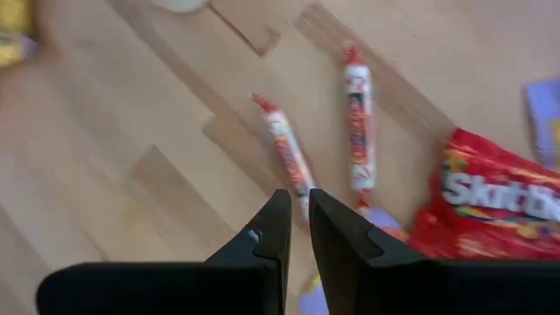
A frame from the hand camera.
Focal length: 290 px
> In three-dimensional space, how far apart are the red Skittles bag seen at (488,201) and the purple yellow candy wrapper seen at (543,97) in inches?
~2.2 in
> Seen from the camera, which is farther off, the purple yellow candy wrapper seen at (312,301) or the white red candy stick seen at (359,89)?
The purple yellow candy wrapper
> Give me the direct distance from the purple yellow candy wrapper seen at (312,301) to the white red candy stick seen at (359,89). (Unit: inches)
~4.9 in
